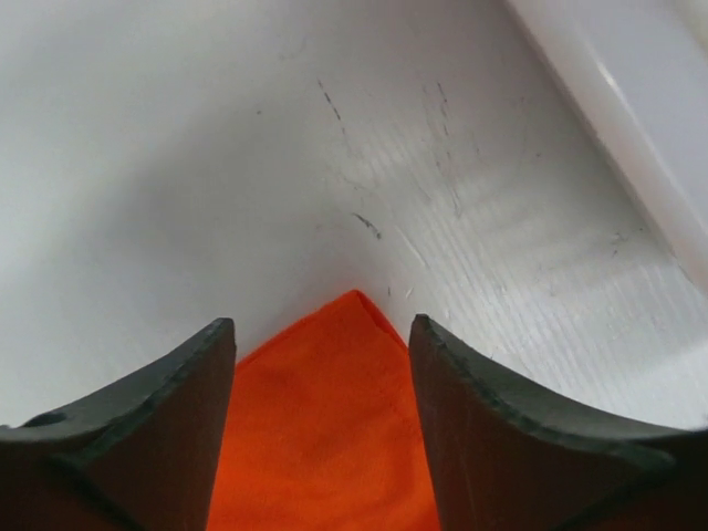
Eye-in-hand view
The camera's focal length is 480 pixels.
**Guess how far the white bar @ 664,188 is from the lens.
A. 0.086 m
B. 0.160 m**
B. 0.160 m

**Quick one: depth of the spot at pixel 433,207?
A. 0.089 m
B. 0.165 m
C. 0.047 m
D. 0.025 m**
B. 0.165 m

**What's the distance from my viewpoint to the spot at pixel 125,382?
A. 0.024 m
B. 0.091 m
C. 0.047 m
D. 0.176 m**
B. 0.091 m

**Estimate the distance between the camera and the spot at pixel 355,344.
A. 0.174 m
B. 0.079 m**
A. 0.174 m

